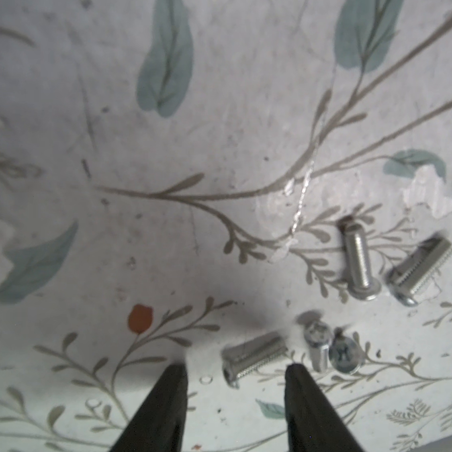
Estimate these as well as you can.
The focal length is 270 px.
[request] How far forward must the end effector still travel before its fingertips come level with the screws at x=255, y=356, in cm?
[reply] 0.5
